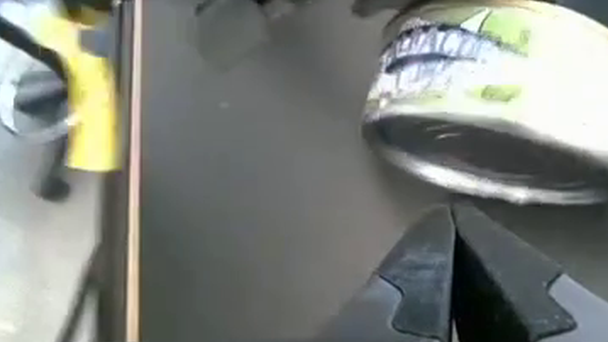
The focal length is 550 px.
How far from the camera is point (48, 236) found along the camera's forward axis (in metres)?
1.586

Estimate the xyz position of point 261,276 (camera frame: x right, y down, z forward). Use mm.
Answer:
(-17, 46, 251)

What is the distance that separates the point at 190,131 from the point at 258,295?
0.108m

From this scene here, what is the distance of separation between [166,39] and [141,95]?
1.58 inches

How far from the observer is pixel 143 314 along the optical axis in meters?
0.278

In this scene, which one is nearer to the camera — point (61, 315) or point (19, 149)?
point (61, 315)

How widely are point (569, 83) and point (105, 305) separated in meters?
0.238

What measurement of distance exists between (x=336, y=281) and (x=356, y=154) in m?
0.057

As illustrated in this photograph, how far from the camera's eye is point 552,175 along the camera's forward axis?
0.162 meters

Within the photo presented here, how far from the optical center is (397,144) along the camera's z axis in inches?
6.97

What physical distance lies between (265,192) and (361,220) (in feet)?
0.182

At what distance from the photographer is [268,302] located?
0.244m

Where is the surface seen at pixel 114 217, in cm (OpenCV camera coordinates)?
(-9.6, 2.3, 30.8)

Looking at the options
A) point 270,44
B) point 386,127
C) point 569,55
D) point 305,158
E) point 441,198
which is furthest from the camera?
point 270,44

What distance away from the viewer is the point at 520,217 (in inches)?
7.83

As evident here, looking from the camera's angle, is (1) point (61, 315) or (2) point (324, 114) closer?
(2) point (324, 114)

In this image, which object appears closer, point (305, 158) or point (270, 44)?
point (305, 158)

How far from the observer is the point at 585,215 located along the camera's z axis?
187 mm

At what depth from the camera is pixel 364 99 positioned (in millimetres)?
260

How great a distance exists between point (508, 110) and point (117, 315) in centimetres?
21.7

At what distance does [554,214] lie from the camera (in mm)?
193

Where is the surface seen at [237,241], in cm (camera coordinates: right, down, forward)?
(-2.9, 3.2, 26.5)

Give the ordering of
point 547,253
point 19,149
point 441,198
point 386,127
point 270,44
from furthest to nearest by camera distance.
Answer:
point 19,149 > point 270,44 > point 441,198 > point 547,253 > point 386,127
